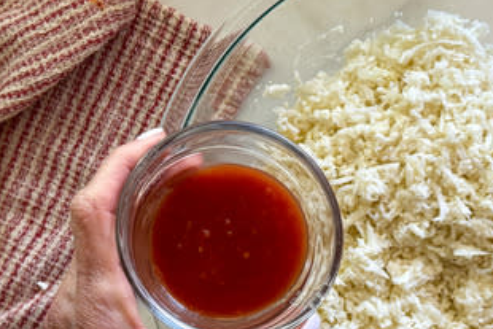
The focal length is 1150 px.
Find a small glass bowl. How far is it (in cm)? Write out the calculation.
Position in the image: (247, 156)
Edges: (135, 166), (328, 288)
Apparent span = √((328 − 135)² + (288 − 166)²) = 228 px
Real span ≈ 9.8 cm
Distance from the camera = focal length × real span ÷ apparent span = 1150 × 9.8 ÷ 228 = 49.4 cm
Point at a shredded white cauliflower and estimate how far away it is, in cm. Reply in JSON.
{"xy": [450, 229], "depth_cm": 52.2}
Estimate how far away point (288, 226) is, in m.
0.50
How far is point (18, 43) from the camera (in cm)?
56.9
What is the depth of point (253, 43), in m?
0.57
